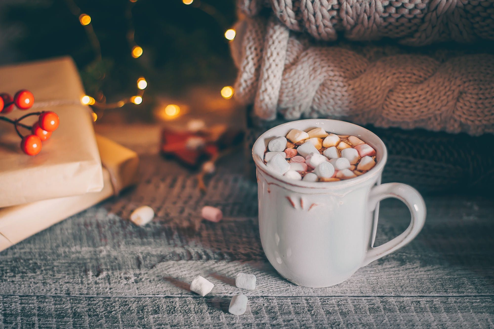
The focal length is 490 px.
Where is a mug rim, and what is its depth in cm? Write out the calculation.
Position in the image: (319, 184)
Edge pixels: (252, 155), (385, 162)
Span in the image = √((385 − 252)² + (162 − 155)²) = 133 px
True span ≈ 8.6 cm
Distance from the camera = focal length × true span ÷ span in the image = 490 × 8.6 ÷ 133 = 31.7 cm
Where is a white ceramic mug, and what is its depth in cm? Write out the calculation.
Position in the image: (326, 213)
Edge pixels: (259, 218), (424, 207)
Span in the image = √((424 − 259)² + (218 − 207)²) = 165 px
True span ≈ 11.2 cm
Distance from the camera = focal length × true span ÷ span in the image = 490 × 11.2 ÷ 165 = 33.3 cm
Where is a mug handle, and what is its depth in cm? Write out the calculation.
Position in the image: (415, 212)
Edge pixels: (384, 255), (407, 185)
Span in the image = √((407 − 384)² + (255 − 185)²) = 74 px
True span ≈ 5.0 cm
Distance from the camera = focal length × true span ÷ span in the image = 490 × 5.0 ÷ 74 = 33.1 cm
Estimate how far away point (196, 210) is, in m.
0.454
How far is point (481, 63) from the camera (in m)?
0.376
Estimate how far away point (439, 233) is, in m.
0.411
